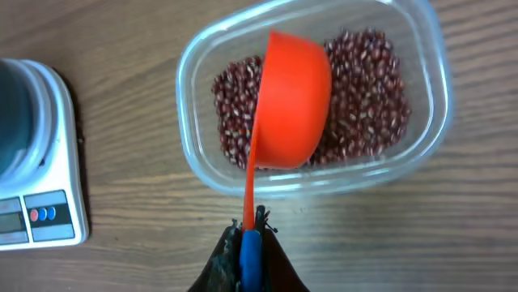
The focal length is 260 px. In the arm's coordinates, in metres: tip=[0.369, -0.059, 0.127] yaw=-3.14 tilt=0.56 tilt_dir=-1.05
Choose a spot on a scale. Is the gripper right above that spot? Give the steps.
Scale: at (48, 162)
Spot straight below the gripper: (303, 193)
Error right in the picture ~ -0.279 m
Error up in the picture ~ 0.021 m
Picture right, in the arm's axes = (cos(yaw), sin(yaw)) = (cos(-3.14), sin(-3.14)) = (-1.000, -0.002)
Picture up, in the arm's axes = (-sin(yaw), cos(yaw)) = (0.002, -1.000)
Move = error right * picture right + error up * picture up = -0.279 * (-1.000, -0.002) + 0.021 * (0.002, -1.000) = (0.279, -0.020) m
New position = tip + move = (0.369, -0.059) + (0.279, -0.020) = (0.648, -0.079) m
Distance to move = sqrt(0.279**2 + (-0.020)**2) = 0.280 m
Lined up (within 0.02 m)? 0.280 >= 0.02, so no
